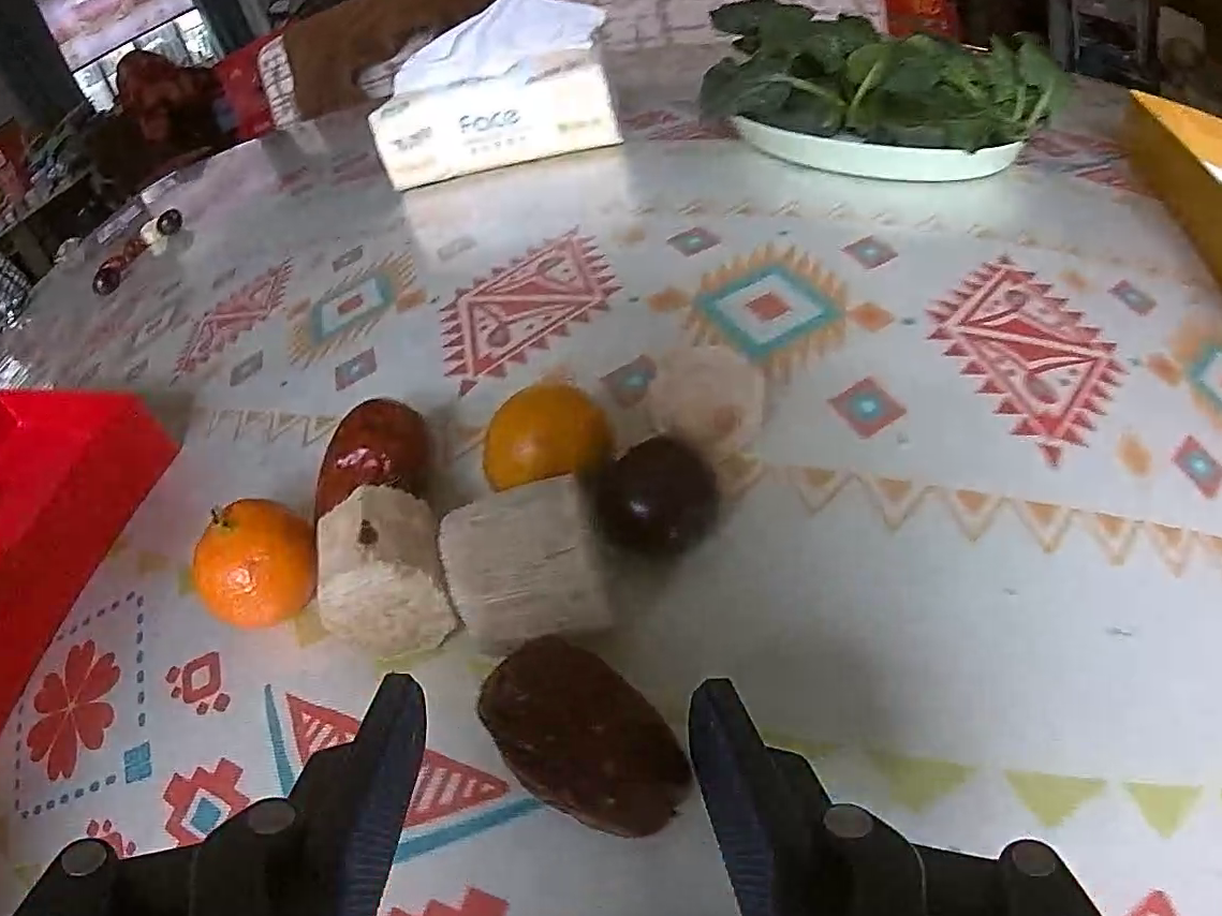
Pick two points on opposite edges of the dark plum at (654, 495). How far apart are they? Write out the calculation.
True size: about 2.6 cm
Edges: (631, 448), (682, 550)
Size in the image = sqrt((682 - 631)^2 + (550 - 448)^2) = 114 px
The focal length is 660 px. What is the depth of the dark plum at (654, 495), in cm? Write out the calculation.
Depth = focal length * true size / size in the image = 660 * 2.6 / 114 = 15.1 cm
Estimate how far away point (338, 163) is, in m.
0.463
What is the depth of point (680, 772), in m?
0.113
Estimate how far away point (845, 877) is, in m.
0.064
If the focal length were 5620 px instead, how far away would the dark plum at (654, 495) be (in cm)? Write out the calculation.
Depth = focal length * true size / size in the image = 5620 * 2.6 / 114 = 128.2 cm
